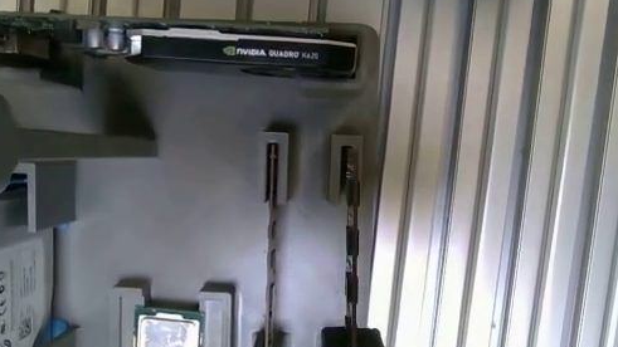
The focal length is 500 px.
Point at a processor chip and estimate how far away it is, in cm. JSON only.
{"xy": [166, 335], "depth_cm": 26.3}
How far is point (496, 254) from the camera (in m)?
0.27
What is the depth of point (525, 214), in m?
0.27
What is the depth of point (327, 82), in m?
0.26
